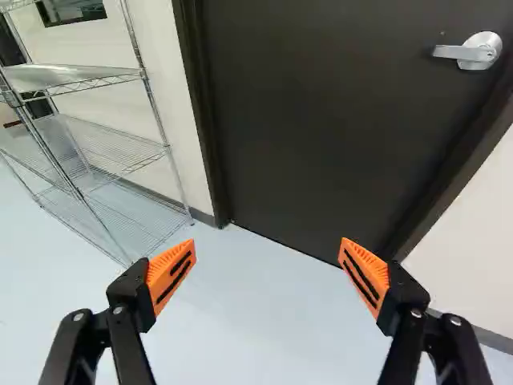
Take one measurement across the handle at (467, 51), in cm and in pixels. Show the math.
Physical size ~ 6.6 cm
Edge pixels: (465, 41), (473, 70)
Apparent size = sqrt((473 - 465)**2 + (70 - 41)**2) = 30 px
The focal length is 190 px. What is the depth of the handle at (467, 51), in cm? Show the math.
Distance = focal length * physical size / apparent size = 190 * 6.6 / 30 = 41.8 cm
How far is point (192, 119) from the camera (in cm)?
76.7
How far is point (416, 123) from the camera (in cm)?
52.5
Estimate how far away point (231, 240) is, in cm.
113.8
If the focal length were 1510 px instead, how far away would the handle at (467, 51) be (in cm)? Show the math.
Distance = focal length * physical size / apparent size = 1510 * 6.6 / 30 = 332.2 cm
